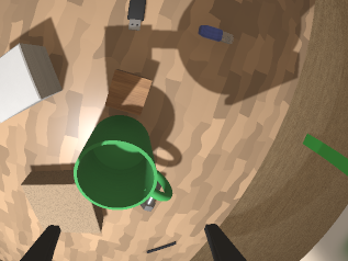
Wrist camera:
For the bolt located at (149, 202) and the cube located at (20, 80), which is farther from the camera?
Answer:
The more distant is the bolt.
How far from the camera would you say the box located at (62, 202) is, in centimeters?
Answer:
The depth is 19.2 centimeters.
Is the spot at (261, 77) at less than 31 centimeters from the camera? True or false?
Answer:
True.
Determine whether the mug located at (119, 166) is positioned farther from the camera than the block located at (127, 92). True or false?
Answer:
True.
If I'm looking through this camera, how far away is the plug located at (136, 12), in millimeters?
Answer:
167 millimeters.
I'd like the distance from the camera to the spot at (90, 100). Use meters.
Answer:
Approximately 0.194 meters.
